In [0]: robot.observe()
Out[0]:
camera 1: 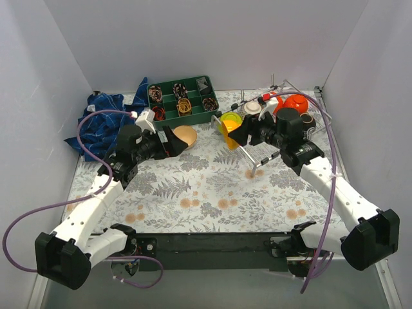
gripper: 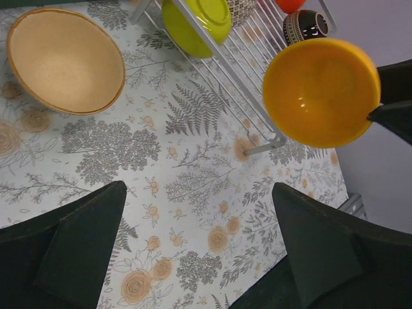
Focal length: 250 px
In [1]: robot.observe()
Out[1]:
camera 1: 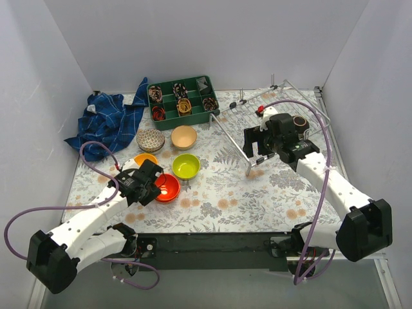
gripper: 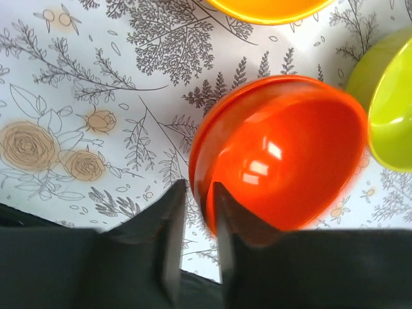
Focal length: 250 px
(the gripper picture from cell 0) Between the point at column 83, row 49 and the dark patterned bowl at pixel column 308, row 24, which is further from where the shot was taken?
the dark patterned bowl at pixel column 308, row 24
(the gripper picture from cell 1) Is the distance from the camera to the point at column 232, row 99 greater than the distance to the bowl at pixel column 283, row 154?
no
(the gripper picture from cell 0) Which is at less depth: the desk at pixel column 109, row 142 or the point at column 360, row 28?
the desk at pixel column 109, row 142
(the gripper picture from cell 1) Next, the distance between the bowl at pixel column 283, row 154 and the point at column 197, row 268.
15.8 centimeters
